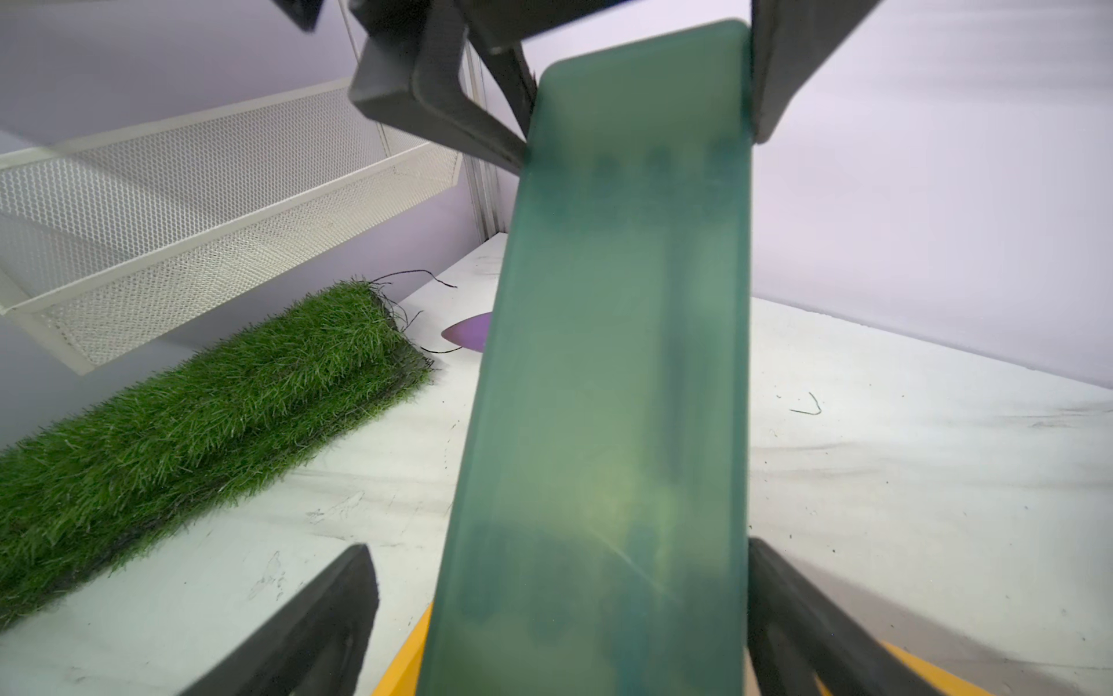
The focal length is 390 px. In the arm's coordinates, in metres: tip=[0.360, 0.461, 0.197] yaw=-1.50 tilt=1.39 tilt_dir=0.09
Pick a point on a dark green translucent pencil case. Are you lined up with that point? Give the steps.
Dark green translucent pencil case: pixel (607, 391)
Spot straight below the gripper: (552, 563)
Error right in the picture ≈ 0.016 m
Error up in the picture ≈ 0.023 m
Picture right, in the arm's axes = (cos(yaw), sin(yaw)) = (cos(-1.50), sin(-1.50)) = (0.071, -0.997)
Picture up, in the arm's axes = (-sin(yaw), cos(yaw)) = (0.997, 0.071)
Move = error right × picture right + error up × picture up = 0.016 × (0.071, -0.997) + 0.023 × (0.997, 0.071) = (0.024, -0.014) m
New position = tip + move = (0.360, 0.461) + (0.024, -0.014) = (0.384, 0.447) m
Distance to move = √(0.024² + (-0.014)²) = 0.028 m
Lined up (within 0.02 m)? 0.028 ≥ 0.02, so no
